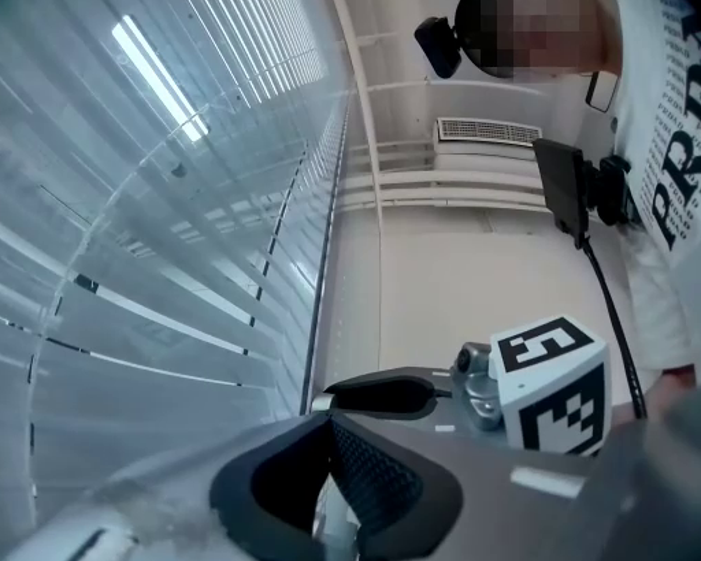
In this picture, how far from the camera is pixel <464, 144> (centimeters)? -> I'd say 142.5 cm.
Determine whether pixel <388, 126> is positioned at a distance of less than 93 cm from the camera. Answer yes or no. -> no
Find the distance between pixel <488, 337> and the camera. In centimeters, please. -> Approximately 144.6 cm.
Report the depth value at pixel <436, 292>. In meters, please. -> I'd say 1.644 m.
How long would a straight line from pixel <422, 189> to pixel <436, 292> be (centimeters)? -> That's roughly 84.1 cm.
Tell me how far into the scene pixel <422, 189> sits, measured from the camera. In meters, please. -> About 1.637 m.
